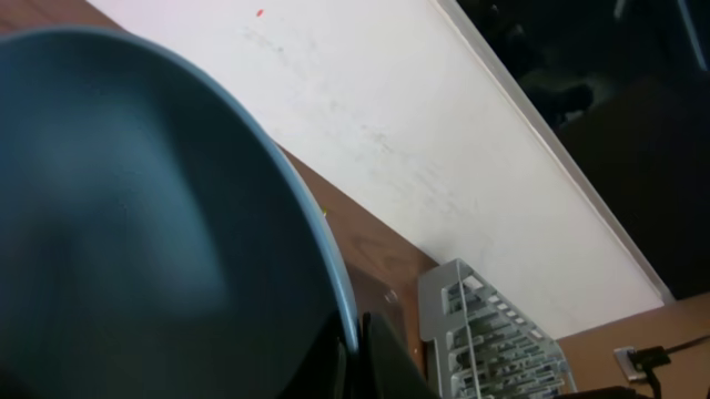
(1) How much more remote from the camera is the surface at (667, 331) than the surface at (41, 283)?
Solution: 0.842 m
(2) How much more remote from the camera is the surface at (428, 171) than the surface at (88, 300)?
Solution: 0.570 m
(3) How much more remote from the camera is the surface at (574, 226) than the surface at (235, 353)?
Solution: 0.681 m
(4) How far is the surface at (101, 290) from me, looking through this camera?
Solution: 0.139 m
